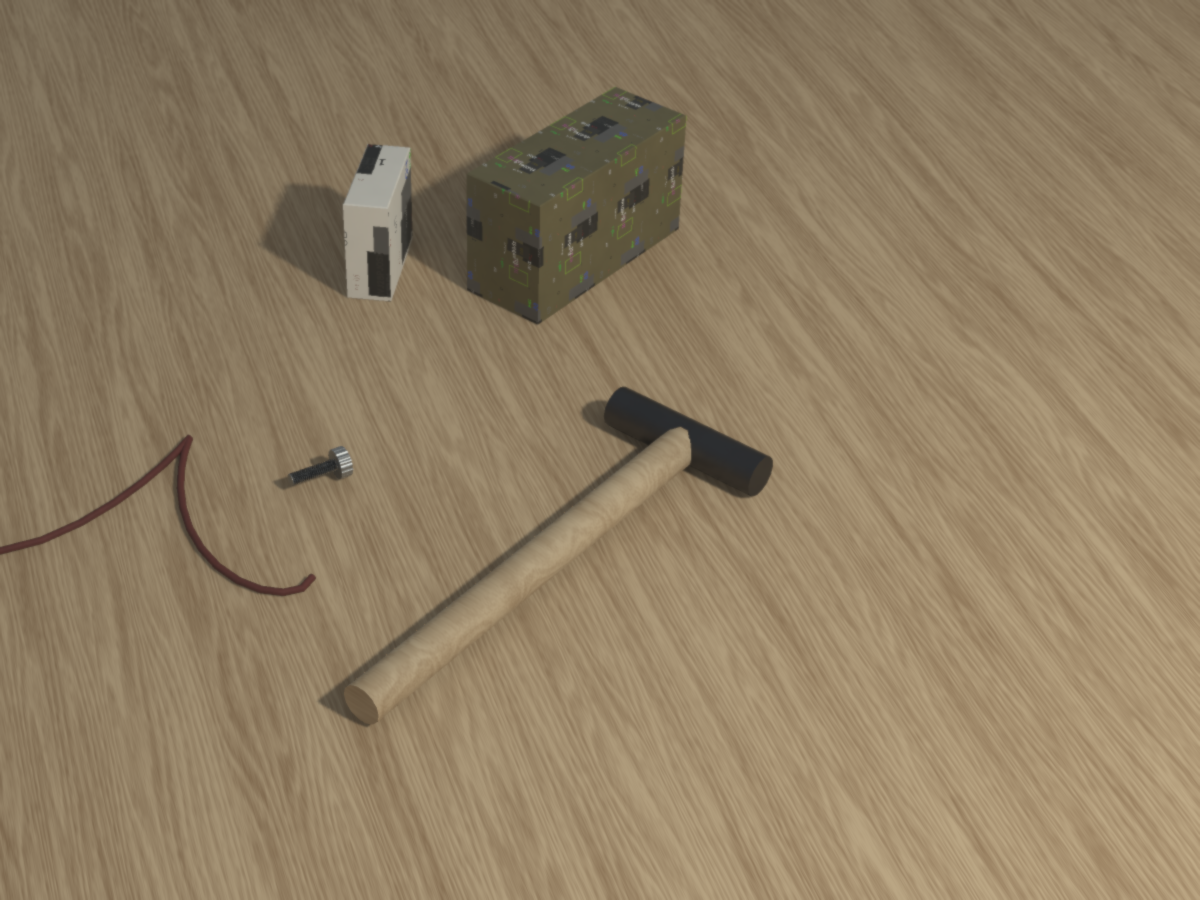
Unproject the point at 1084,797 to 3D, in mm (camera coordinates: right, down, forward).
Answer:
(252, 181, 1053)

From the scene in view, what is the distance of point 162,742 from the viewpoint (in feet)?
3.480

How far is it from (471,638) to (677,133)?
46.1cm

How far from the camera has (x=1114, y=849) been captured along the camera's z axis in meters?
1.026

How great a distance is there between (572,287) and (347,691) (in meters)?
0.412

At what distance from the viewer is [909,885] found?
1.003 meters

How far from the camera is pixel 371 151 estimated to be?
1.396 metres

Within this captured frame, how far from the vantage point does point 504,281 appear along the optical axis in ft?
4.495

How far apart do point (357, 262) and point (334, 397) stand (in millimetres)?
116

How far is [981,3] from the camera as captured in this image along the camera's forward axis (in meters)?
1.782

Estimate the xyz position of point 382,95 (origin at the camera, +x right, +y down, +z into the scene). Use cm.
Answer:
(-17.3, -28.2, 161.4)

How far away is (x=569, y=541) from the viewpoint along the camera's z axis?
1.165 meters

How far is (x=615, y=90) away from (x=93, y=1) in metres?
0.542

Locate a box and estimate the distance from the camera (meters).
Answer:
(574, 203), 1.344 meters

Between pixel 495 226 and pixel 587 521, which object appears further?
pixel 495 226

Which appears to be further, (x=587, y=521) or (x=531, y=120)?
(x=531, y=120)

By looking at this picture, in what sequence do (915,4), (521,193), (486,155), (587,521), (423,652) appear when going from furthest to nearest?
1. (915,4)
2. (486,155)
3. (521,193)
4. (587,521)
5. (423,652)

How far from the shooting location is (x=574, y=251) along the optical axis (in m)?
1.369
